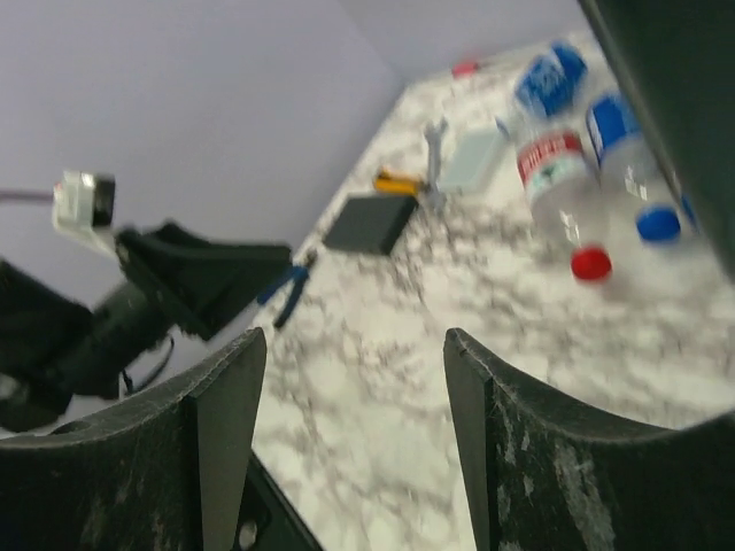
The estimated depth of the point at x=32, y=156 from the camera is 0.642 metres.
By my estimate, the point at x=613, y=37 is 0.185 metres from the camera.
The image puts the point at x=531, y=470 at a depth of 0.069 metres.
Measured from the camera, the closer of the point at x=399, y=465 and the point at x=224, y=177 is the point at x=399, y=465.
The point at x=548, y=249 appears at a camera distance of 0.472 metres.
